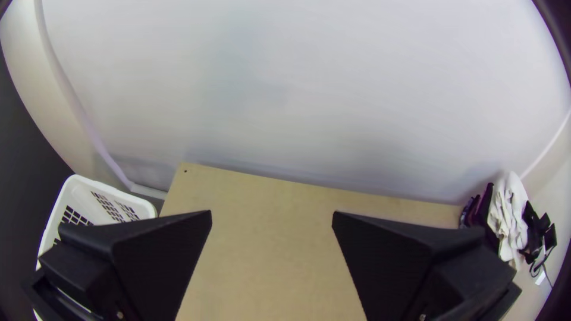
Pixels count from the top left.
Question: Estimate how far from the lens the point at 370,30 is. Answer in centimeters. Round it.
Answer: Roughly 25 cm.

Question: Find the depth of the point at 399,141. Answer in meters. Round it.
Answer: Approximately 0.42 m.

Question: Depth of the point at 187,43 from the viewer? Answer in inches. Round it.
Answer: It's about 12 in away.

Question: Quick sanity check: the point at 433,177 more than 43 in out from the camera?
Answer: no

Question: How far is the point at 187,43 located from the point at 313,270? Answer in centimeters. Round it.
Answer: About 51 cm, straight-line.

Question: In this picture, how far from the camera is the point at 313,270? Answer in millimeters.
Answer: Approximately 386 mm.

